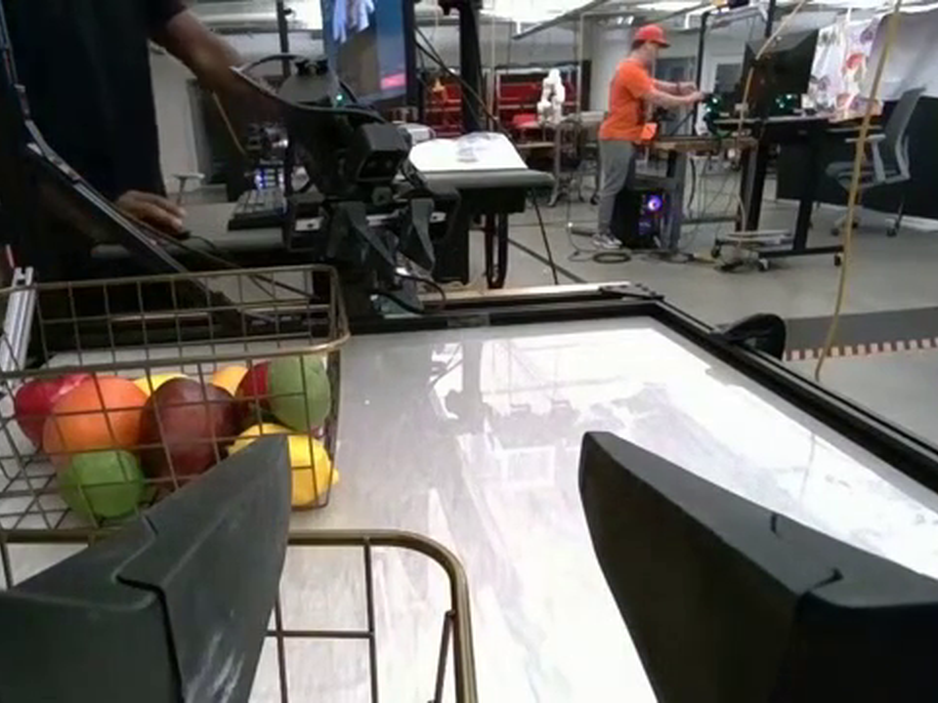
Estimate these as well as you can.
1. Estimate the gripper-frame move that brings the fingertips to the small green lime-like fruit near (102,479).
18.4 centimeters to the left, 15.7 centimeters down and 24.9 centimeters forward in the gripper frame.
2. Estimate the gripper-frame move that brings the fingertips to the yellow fruit near (315,475).
5.0 centimeters to the left, 16.1 centimeters down and 26.1 centimeters forward in the gripper frame.
3. How far do the fingertips need to slide left or right to match up with the dark red apple near (188,411)?
Estimate: 13.7 centimeters to the left.
4. If the gripper moves 20 centimeters in the direction it points, is it still short of the dark red apple near (188,411), or not?
yes
